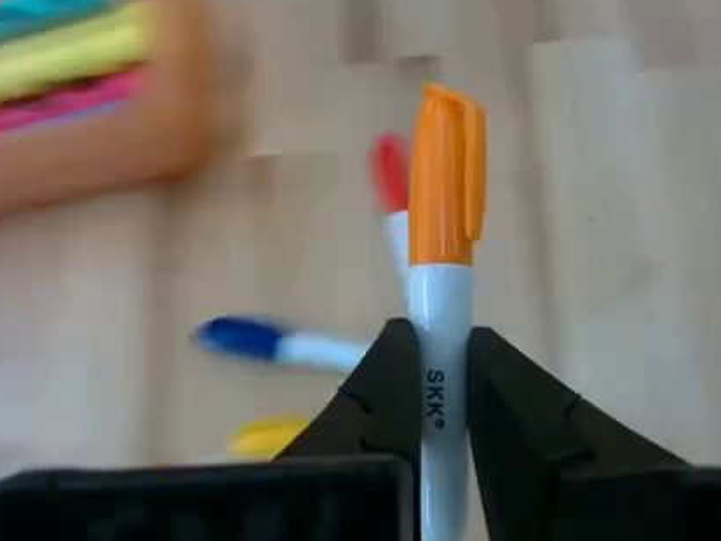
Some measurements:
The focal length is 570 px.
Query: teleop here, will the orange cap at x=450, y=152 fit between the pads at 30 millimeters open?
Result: yes
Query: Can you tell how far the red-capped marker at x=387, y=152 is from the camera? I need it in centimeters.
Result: roughly 25.0 centimeters
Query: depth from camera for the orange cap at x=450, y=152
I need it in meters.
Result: roughly 0.100 meters
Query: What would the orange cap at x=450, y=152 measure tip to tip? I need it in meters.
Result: roughly 0.032 meters
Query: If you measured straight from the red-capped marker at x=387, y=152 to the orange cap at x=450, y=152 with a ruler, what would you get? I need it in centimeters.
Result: roughly 15.3 centimeters
